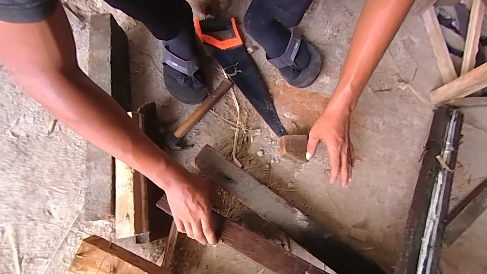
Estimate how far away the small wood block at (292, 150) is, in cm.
53.0
